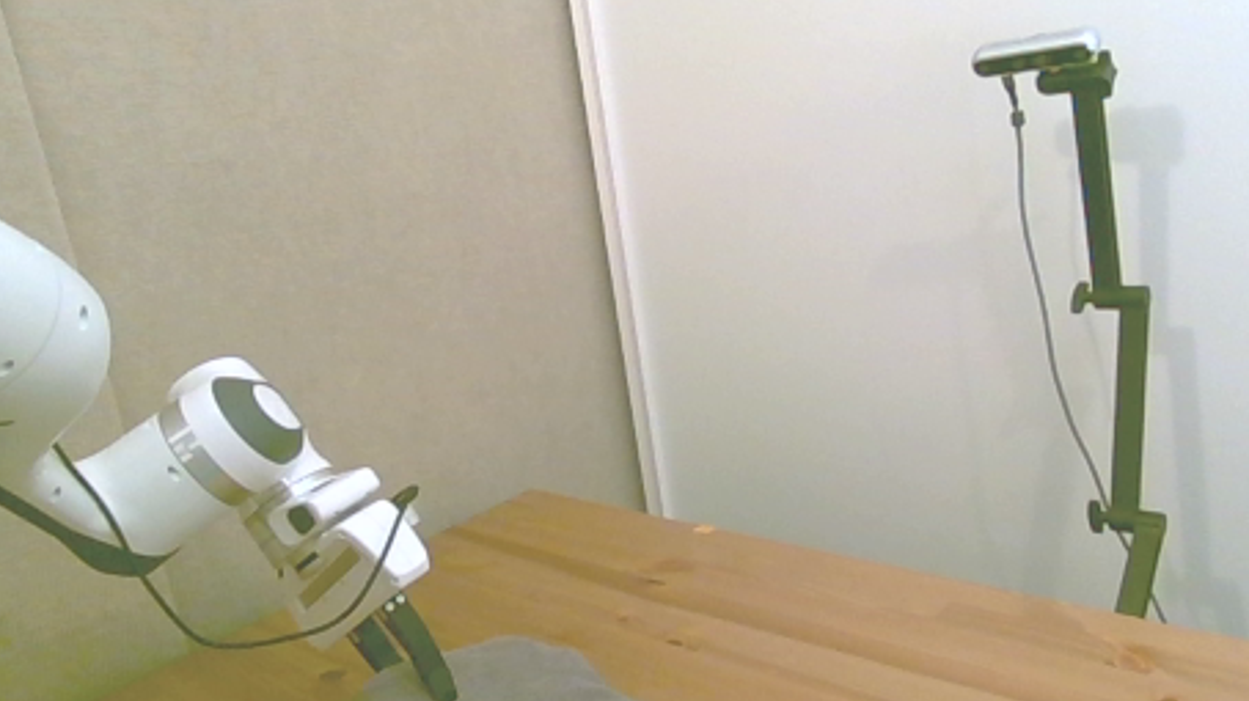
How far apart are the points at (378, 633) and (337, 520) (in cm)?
14.4
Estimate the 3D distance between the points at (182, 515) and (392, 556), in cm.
15.6
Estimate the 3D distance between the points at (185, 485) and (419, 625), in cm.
22.0
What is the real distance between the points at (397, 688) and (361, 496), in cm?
18.4
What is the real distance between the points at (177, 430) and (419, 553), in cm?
20.4
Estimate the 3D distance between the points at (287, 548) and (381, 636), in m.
0.121
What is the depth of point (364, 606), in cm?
90.7
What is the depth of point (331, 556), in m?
0.912
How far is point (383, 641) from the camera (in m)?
0.958
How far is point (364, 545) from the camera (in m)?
0.861
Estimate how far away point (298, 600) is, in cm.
97.6
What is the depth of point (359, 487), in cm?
88.8
